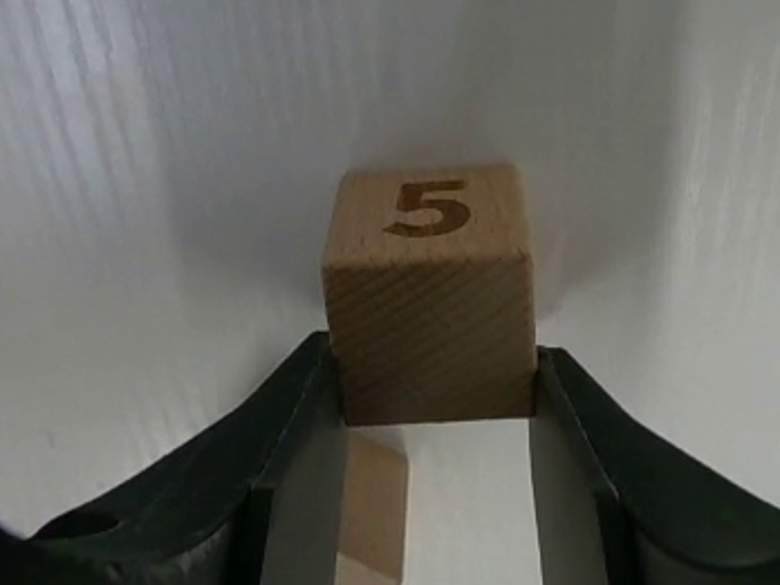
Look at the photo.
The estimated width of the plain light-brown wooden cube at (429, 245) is 29 mm.
